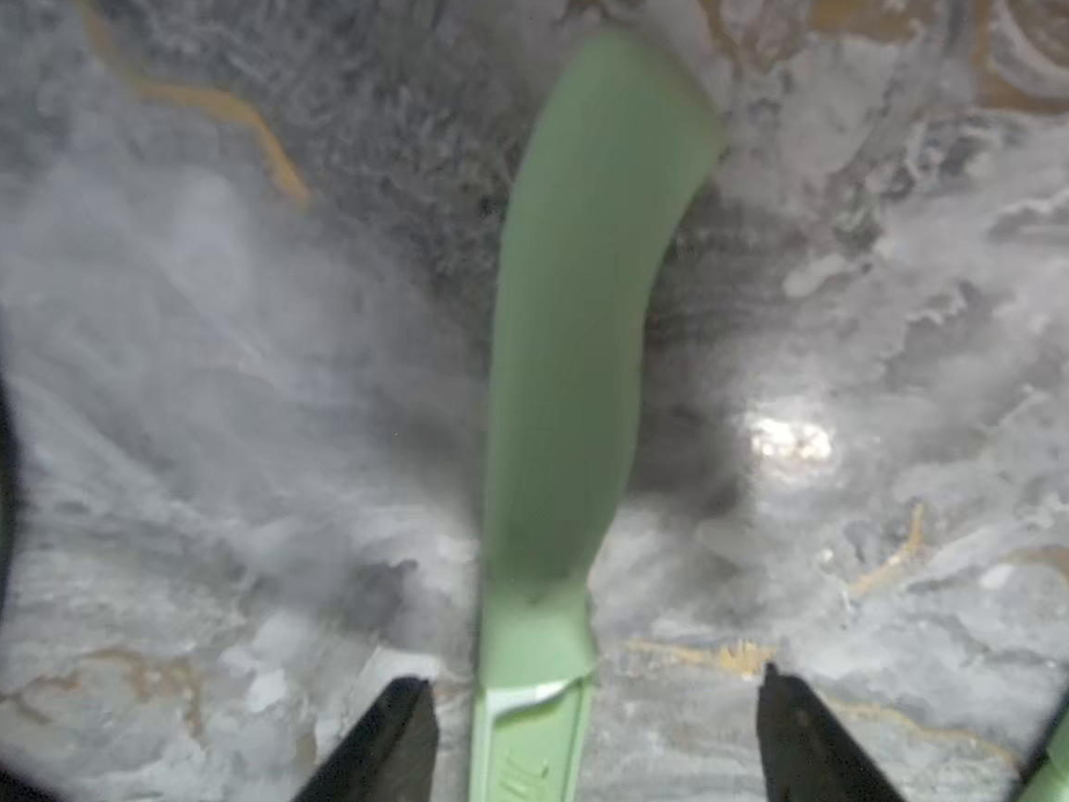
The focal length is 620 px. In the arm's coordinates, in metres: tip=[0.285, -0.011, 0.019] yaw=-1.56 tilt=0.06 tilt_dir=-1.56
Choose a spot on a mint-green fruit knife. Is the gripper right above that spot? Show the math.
Mint-green fruit knife: pixel (536, 645)
Where the gripper would land: (598, 657)
Offset right in the picture: about -0.010 m
Offset up in the picture: about 0.005 m
Picture right, in the arm's axes = (cos(yaw), sin(yaw)) = (cos(-1.56), sin(-1.56)) = (0.011, -1.000)
Picture up, in the arm's axes = (-sin(yaw), cos(yaw)) = (1.000, 0.011)
Move = offset right * picture right + offset up * picture up = -0.010 * (0.011, -1.000) + 0.005 * (1.000, 0.011) = (0.005, 0.010) m
Target = tip + move = (0.285, -0.011) + (0.005, 0.010) = (0.290, -0.001) m
Length of the move = sqrt(0.005^2 + 0.010^2) = 0.011 m
Lined up (within 0.02 m)? 0.011 < 0.02, so yes
